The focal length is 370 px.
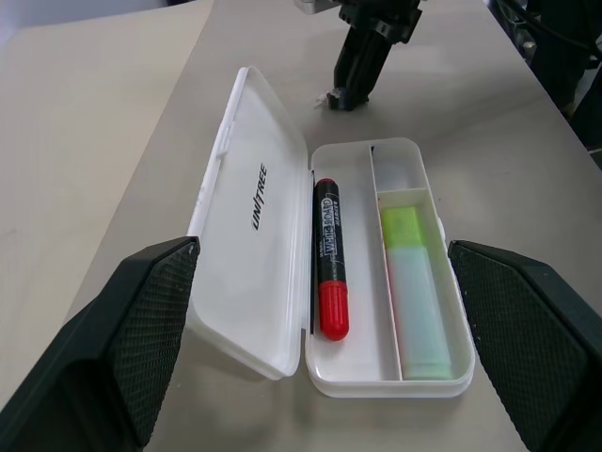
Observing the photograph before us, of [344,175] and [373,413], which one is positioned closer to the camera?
[373,413]

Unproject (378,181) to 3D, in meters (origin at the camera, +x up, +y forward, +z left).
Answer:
(0.035, 0.282, -0.059)

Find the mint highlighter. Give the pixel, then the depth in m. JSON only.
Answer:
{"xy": [411, 282], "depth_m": 0.222}

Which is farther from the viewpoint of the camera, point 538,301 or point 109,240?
point 109,240

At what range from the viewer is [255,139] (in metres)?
0.226

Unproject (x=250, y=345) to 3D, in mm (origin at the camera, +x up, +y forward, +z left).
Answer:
(-50, 157, 21)

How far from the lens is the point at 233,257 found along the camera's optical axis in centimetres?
16.9

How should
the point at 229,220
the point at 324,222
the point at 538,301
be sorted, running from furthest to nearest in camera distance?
the point at 324,222, the point at 229,220, the point at 538,301

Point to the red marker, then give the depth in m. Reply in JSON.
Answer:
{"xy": [329, 259], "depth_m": 0.225}

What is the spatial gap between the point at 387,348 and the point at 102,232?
9.44 inches

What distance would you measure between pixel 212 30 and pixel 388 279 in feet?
1.525

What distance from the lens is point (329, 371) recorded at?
0.196 meters

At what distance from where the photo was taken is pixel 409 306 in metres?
0.211

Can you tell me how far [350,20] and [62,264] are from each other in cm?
29.3

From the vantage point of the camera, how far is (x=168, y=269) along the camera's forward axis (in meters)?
0.081

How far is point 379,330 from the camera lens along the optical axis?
20.7cm

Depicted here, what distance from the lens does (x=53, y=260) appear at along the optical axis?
0.292 m

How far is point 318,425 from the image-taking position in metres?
0.183

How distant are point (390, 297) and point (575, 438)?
0.498 ft
